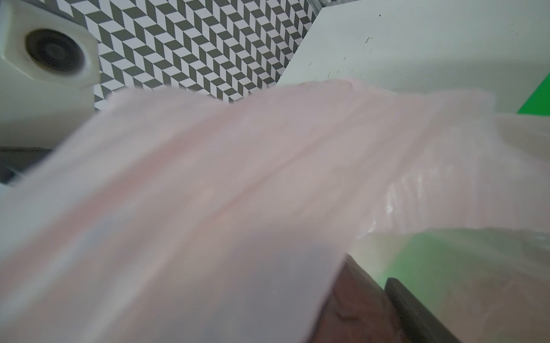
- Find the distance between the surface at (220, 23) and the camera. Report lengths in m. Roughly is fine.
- Estimated at 0.54 m.
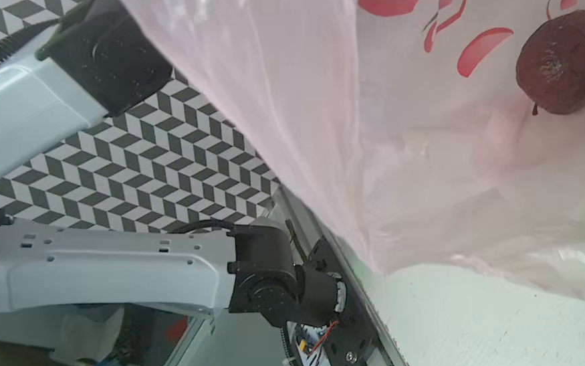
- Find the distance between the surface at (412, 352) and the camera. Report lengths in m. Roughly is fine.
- Estimated at 0.44 m.
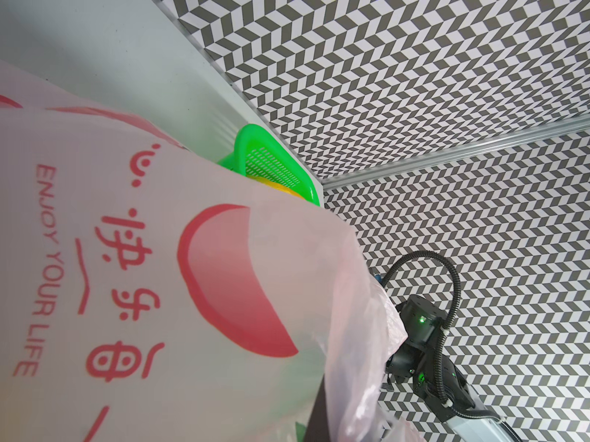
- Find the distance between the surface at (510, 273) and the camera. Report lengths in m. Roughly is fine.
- Estimated at 0.63 m.
